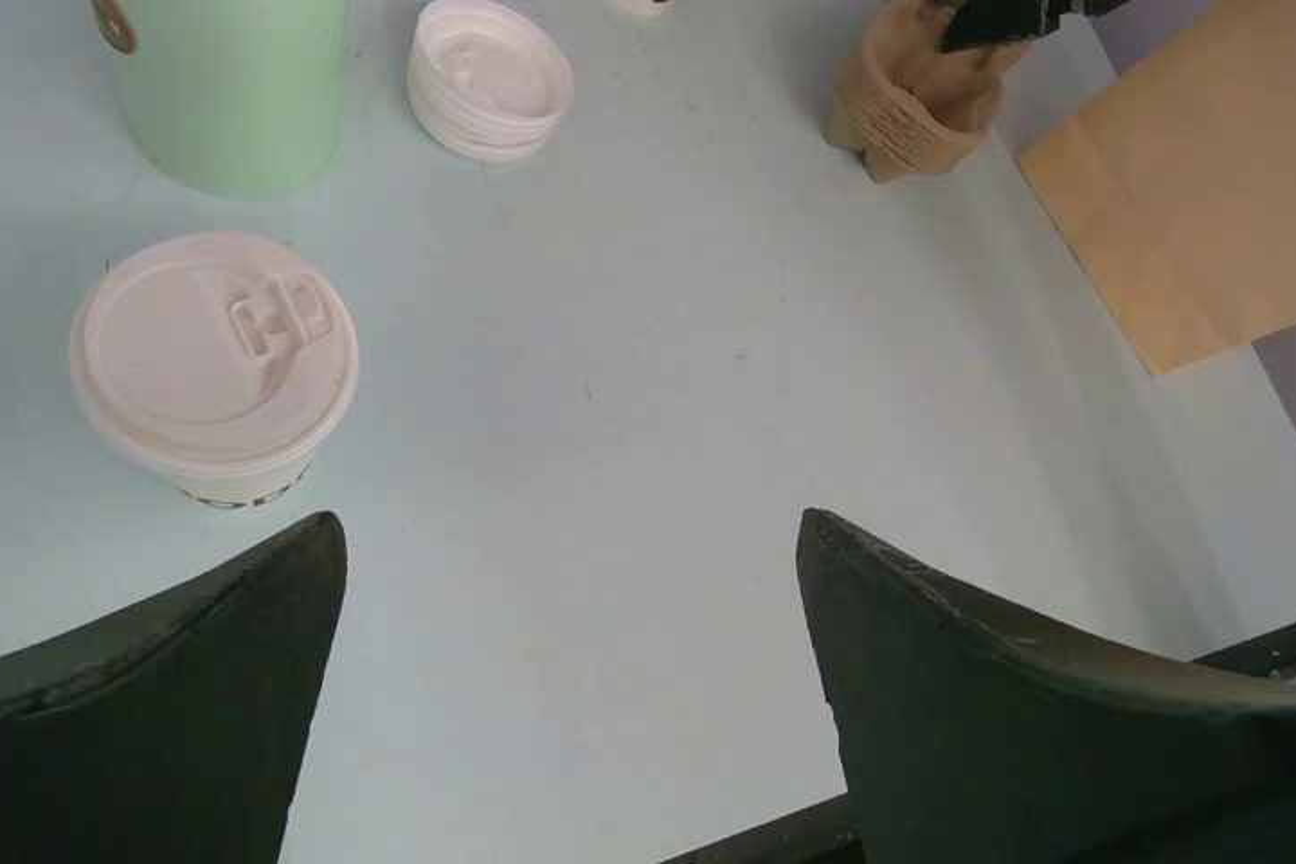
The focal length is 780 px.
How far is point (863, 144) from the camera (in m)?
0.55
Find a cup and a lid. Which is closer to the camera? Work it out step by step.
Cup: pixel (227, 63), depth ~ 31.8 cm
Lid: pixel (216, 333), depth ~ 25.6 cm
Comparison: 25.6 < 31.8
Answer: lid
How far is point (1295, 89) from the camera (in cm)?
47.9
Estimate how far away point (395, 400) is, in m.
0.39
